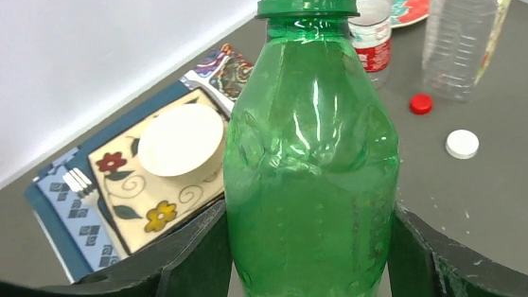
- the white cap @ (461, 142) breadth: 1.6 inches
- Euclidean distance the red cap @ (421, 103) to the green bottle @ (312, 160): 18.5 inches
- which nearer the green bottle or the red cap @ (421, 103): The green bottle
